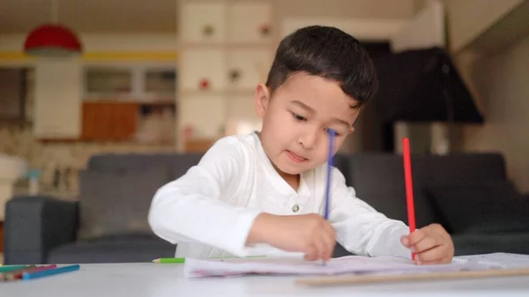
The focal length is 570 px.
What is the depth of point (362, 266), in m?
0.52
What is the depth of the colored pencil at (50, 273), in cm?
57.9
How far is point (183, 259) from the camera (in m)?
0.76
